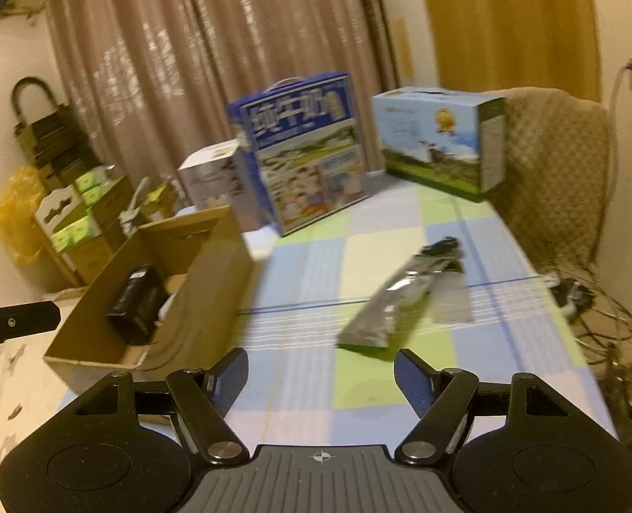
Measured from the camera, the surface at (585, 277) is 0.732 m away.
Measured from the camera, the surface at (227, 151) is 0.640 m away.
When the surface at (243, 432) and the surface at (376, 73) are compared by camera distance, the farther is the surface at (376, 73).
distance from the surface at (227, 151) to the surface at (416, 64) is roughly 0.666 m
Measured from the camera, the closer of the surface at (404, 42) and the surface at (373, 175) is the surface at (373, 175).
